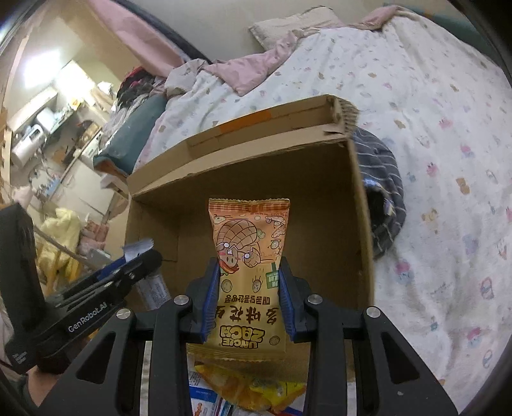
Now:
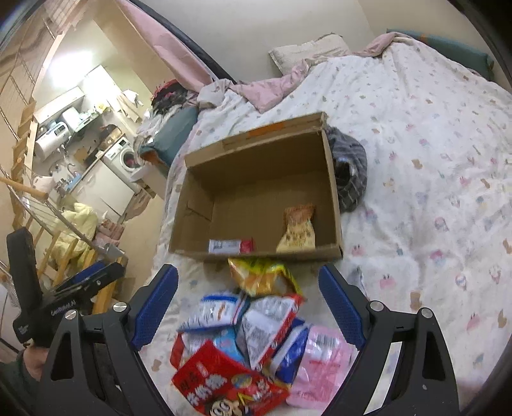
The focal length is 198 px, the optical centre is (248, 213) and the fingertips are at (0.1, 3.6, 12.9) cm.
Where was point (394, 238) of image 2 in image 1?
[431, 307]
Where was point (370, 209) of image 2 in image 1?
[403, 260]
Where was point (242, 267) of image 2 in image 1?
[215, 375]
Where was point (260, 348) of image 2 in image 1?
out of view
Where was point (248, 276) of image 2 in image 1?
[226, 383]
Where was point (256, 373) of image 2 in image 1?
out of view
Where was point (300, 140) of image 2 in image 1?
[312, 154]
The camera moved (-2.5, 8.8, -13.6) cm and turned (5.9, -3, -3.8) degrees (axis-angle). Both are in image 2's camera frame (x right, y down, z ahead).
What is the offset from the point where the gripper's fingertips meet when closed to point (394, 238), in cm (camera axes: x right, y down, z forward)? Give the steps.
In image 1: (431, 307)
Lens distortion: too large to triangulate
Depth ≈ 23.7 cm
Right of the camera ≈ 22.1 cm
Down from the camera ≈ 3.8 cm
From the fingertips = (right, down, depth) - fingertips = (22.1, 3.8, 23.7) - (0.1, 3.6, 12.9) = (22.0, 0.2, 10.8) cm
Between the fingers? no
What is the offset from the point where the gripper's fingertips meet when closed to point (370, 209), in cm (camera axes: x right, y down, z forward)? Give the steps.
In image 1: (403, 260)
Lens distortion: too large to triangulate
Depth ≈ 28.8 cm
Right of the camera ≈ 20.6 cm
Down from the camera ≈ -0.7 cm
From the fingertips = (right, down, depth) - fingertips = (20.6, -0.7, 28.8) - (0.1, 3.6, 12.9) = (20.5, -4.3, 15.9) cm
Between the fingers? no
